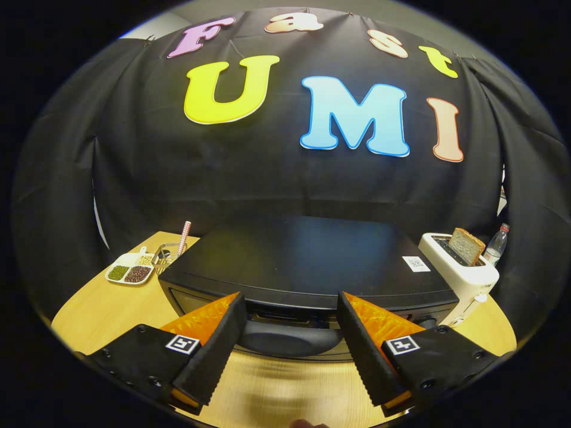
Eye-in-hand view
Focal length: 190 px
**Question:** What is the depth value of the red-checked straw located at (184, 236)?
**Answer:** 399 mm

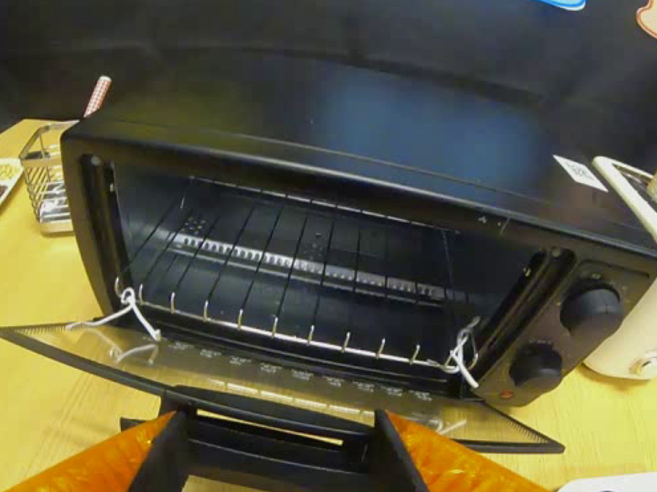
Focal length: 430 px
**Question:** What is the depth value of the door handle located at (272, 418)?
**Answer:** 145 mm

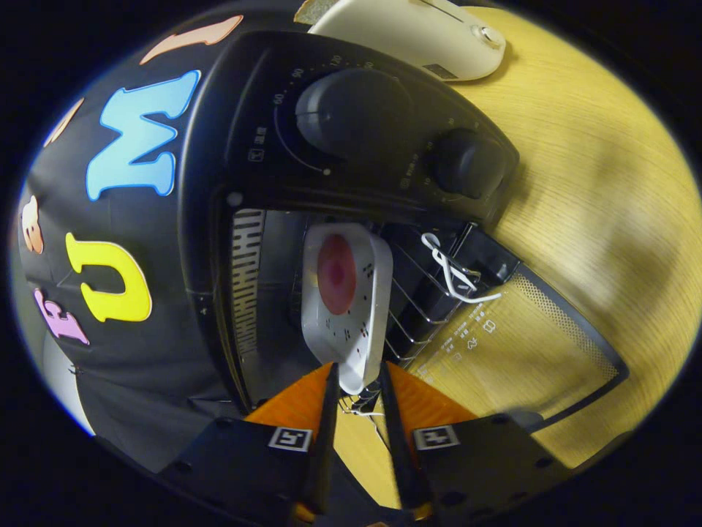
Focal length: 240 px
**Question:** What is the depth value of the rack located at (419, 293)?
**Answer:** 165 mm

